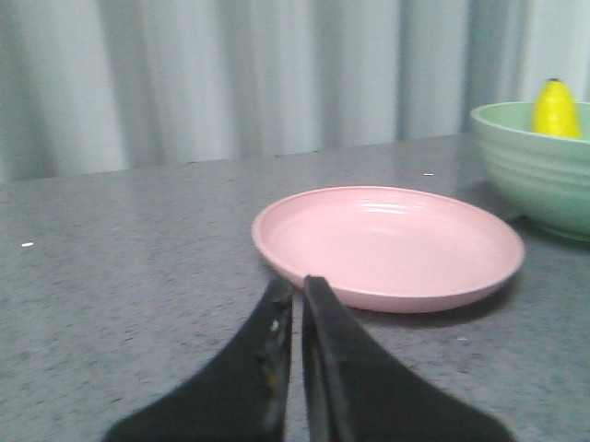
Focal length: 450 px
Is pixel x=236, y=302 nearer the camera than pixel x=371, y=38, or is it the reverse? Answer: Pixel x=236, y=302.
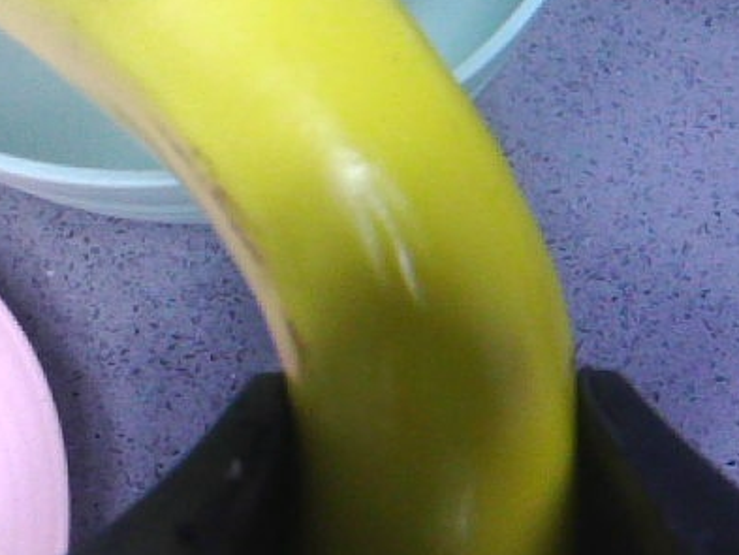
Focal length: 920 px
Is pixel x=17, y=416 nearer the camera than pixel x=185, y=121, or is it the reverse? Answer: Pixel x=185, y=121.
